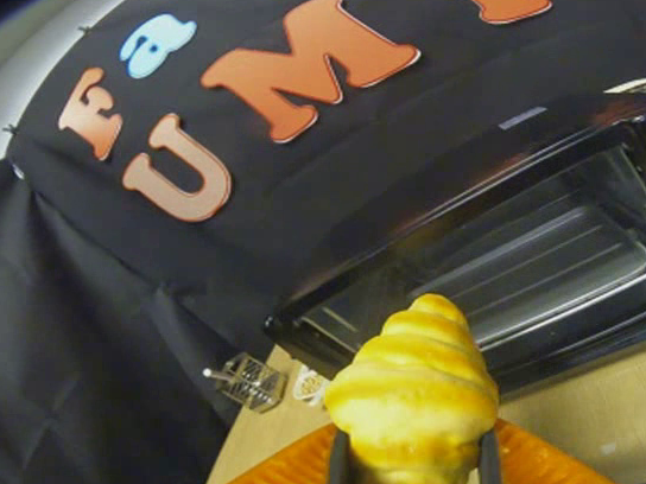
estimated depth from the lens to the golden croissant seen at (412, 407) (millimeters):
105
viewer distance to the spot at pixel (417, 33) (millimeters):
633
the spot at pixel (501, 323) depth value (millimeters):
282
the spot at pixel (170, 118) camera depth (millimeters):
856
